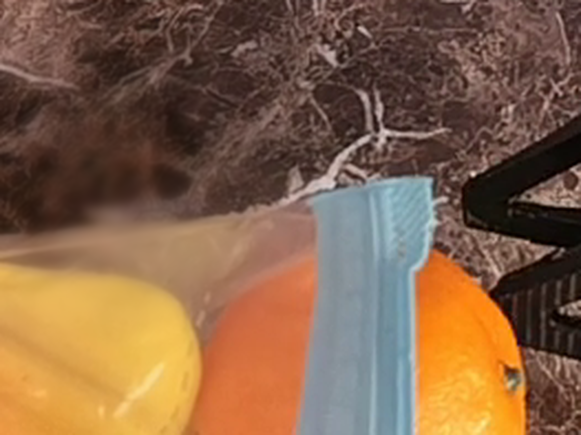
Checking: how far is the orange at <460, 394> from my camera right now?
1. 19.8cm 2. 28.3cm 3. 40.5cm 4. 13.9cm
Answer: 4
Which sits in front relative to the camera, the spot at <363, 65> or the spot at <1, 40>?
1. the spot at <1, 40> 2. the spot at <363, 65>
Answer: 1
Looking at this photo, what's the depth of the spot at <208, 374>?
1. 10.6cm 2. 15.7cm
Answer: 2
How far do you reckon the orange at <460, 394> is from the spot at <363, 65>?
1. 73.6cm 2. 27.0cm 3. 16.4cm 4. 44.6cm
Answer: 2
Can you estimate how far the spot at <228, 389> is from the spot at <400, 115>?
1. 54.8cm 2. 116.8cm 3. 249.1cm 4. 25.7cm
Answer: 4
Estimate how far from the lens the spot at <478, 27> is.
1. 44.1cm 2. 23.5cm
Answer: 1
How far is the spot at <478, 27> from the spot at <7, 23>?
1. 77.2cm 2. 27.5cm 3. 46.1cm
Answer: 2
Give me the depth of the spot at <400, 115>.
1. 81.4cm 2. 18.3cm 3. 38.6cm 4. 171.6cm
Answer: 3
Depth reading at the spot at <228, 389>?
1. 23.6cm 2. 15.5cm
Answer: 2
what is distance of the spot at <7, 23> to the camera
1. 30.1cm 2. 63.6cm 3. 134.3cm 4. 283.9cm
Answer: 1
